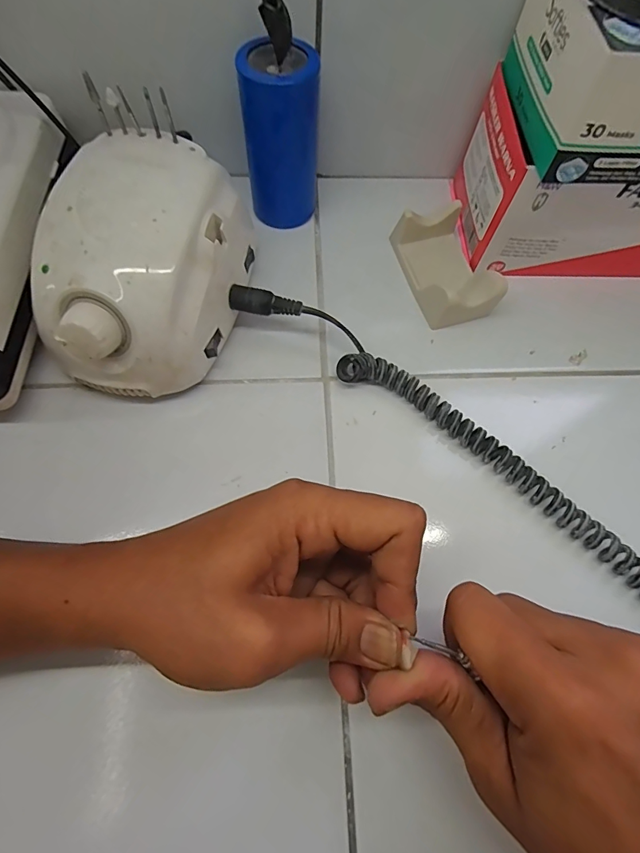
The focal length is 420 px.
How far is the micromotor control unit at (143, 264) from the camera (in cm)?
25.8
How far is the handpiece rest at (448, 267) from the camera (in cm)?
29.6
